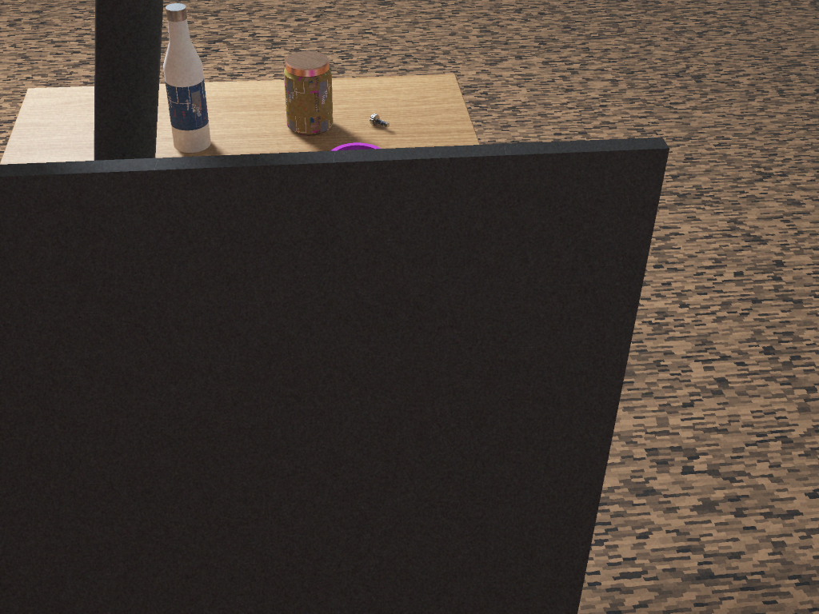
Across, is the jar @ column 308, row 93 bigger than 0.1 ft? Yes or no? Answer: yes
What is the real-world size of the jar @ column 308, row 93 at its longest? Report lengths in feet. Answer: roughly 0.4 ft
